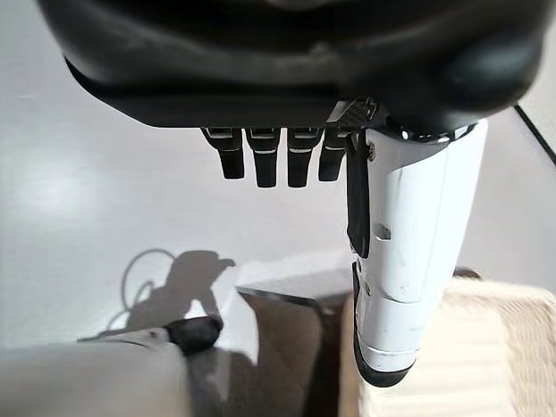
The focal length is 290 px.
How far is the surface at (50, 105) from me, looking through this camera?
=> 64.4 cm
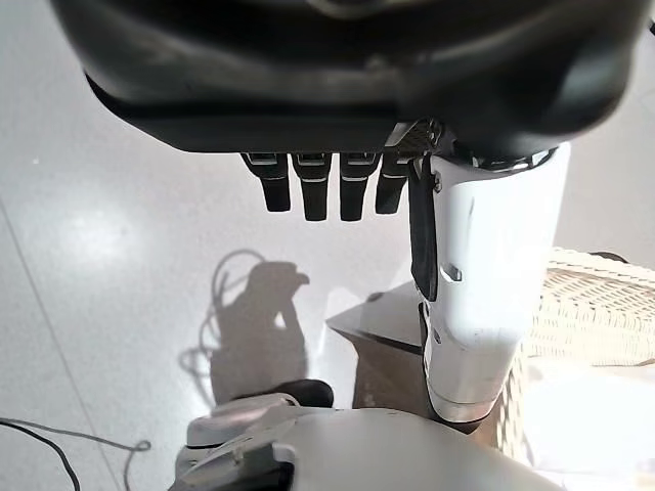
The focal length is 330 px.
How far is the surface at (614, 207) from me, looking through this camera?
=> 82.4 cm
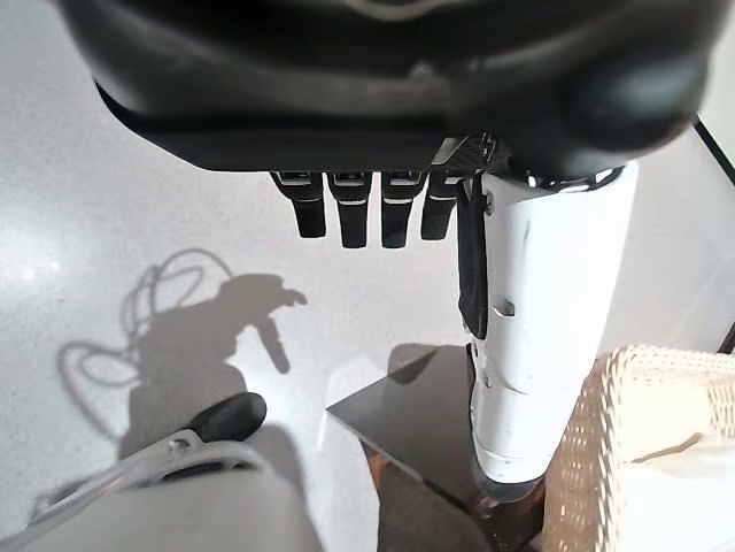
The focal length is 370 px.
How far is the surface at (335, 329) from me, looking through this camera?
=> 62.4 cm
